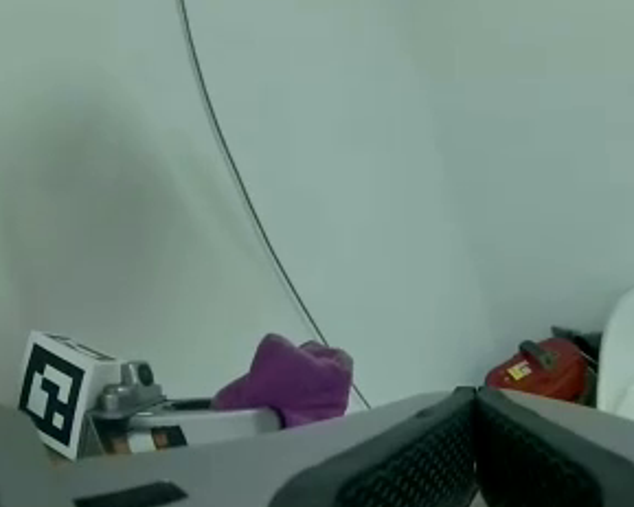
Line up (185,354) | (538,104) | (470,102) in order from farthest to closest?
(470,102)
(538,104)
(185,354)

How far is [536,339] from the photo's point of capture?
37.86 inches

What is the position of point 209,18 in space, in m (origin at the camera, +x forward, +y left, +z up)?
(0.668, 0.270, 0.479)

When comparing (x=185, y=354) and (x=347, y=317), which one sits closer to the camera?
(x=185, y=354)

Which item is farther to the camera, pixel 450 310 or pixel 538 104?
pixel 450 310

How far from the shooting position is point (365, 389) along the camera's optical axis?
0.770 metres

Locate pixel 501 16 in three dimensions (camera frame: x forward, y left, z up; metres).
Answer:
(0.756, -0.490, 0.736)

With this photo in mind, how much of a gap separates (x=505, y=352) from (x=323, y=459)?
124.8 centimetres

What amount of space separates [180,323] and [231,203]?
23.2cm

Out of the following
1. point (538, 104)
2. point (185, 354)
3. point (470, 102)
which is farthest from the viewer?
point (470, 102)

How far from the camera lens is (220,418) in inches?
9.26

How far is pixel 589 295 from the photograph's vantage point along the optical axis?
0.774 m

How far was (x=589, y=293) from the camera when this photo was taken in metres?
0.772

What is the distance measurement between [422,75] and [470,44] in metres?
0.210

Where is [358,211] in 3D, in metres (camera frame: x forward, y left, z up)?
(0.832, -0.099, 0.102)

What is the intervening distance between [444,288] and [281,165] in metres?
0.589

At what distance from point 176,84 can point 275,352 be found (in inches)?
23.56

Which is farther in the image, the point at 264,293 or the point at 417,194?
the point at 417,194

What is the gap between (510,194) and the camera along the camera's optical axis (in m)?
0.897

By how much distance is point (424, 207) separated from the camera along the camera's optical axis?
965mm

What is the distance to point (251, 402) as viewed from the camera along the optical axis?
24.8cm

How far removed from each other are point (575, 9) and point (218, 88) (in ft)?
3.084

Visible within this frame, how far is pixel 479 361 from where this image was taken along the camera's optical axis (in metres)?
1.010
